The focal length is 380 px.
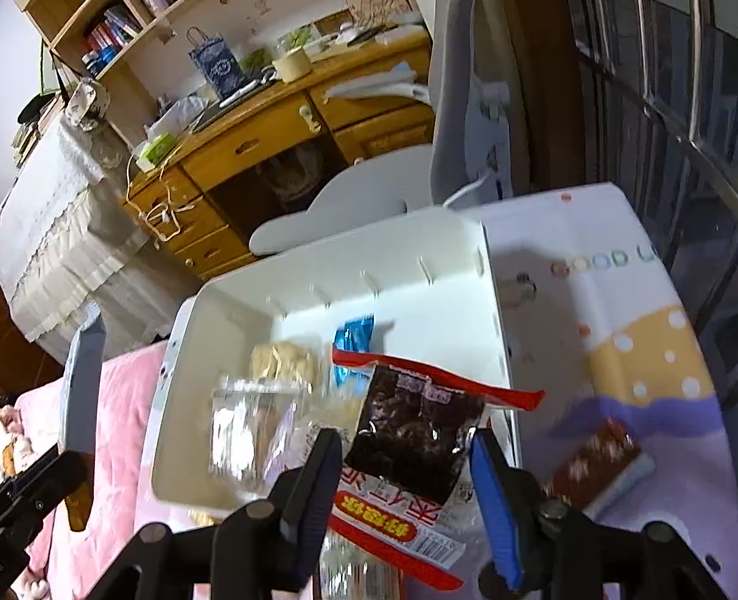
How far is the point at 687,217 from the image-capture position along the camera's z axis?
338 mm

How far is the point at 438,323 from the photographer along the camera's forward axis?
1.139ft

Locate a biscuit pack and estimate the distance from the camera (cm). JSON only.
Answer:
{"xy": [282, 360], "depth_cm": 35.8}

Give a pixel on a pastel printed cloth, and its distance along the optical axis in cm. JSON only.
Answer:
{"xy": [636, 348], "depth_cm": 25.0}

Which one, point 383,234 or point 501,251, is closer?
point 383,234

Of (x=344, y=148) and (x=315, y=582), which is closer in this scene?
(x=315, y=582)

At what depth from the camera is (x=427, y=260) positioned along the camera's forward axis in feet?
1.170

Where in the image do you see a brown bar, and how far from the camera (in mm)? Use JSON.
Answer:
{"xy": [596, 467], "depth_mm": 203}

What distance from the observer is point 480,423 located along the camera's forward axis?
0.357 feet

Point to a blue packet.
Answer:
(353, 343)

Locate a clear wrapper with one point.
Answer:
[246, 434]

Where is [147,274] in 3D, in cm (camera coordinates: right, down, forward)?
(-92.8, -12.9, 136.5)

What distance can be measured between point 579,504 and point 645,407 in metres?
0.096

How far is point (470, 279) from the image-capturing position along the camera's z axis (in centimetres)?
35.8

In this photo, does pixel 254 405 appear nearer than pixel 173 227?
Yes

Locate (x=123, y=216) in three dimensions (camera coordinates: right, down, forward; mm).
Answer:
(-1006, -366, 1265)

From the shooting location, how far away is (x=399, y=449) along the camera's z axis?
114 mm

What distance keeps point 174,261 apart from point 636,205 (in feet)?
5.306

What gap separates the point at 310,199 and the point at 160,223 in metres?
0.627

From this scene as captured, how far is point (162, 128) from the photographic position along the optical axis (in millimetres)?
1184

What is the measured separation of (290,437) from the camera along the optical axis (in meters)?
0.270

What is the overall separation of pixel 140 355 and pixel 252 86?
84.9cm
